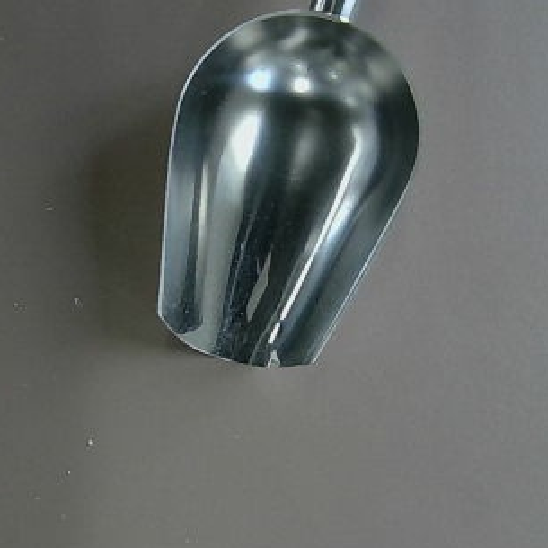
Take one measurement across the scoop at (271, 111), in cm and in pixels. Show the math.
Actual size ≈ 9.6 cm
Edges: (178, 103), (417, 124)
Size in pixels = √((417 - 178)² + (124 - 103)²) = 240 px
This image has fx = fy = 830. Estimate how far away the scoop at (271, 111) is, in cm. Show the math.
Distance = focal length · actual size / size in pixels = 830 · 9.6 / 240 = 33.2 cm
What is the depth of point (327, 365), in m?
0.38
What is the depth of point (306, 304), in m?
0.35
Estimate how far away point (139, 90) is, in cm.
37.1
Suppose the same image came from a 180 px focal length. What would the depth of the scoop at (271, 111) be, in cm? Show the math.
Distance = focal length · actual size / size in pixels = 180 · 9.6 / 240 = 7.2 cm
